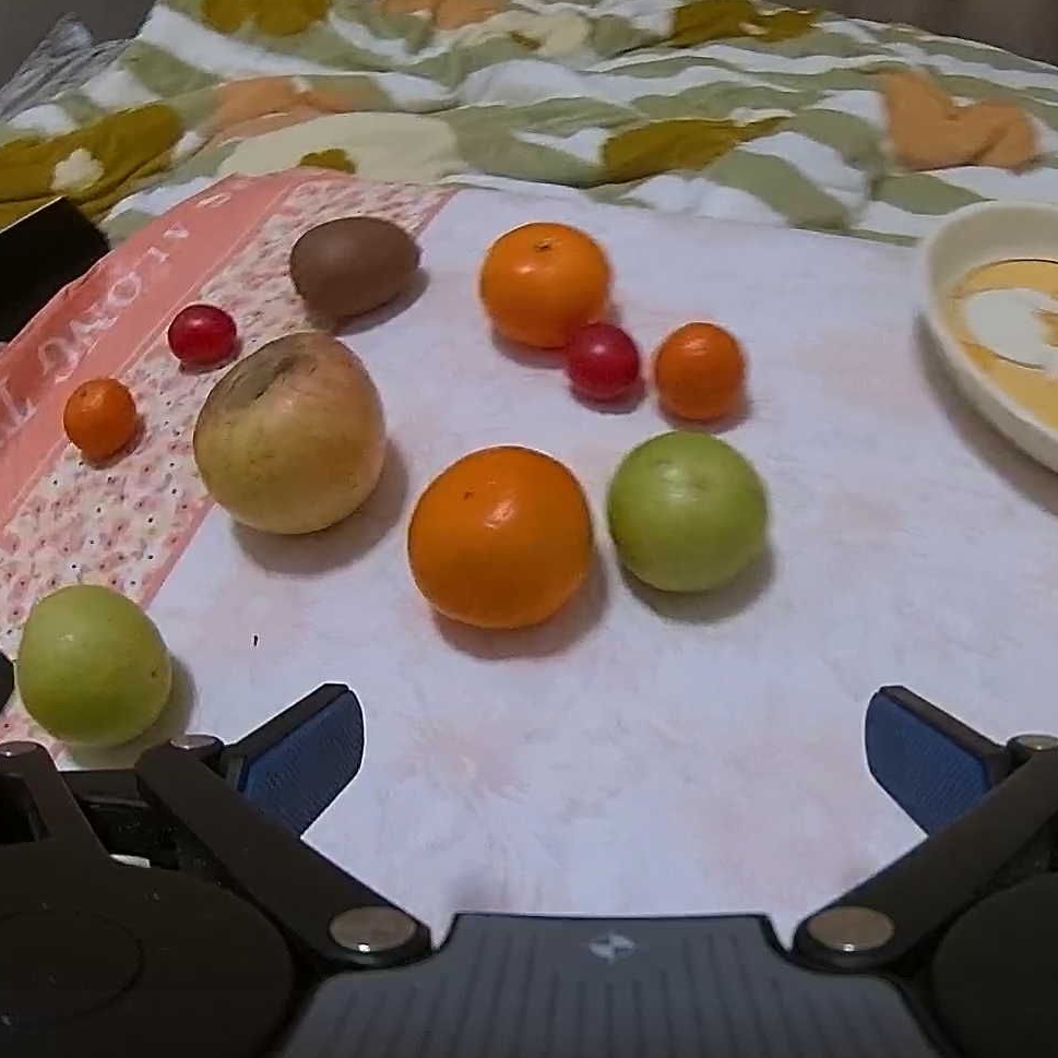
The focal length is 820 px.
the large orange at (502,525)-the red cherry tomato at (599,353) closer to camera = large orange
